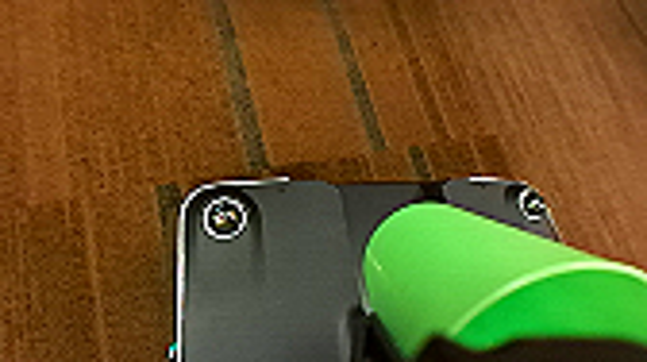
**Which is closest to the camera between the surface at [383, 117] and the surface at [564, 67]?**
surface at [383, 117]

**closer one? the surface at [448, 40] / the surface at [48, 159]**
surface at [48, 159]

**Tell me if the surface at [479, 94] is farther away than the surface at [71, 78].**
yes

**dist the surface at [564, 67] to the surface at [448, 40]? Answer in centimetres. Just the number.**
45.8

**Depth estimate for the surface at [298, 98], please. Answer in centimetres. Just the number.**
87.7

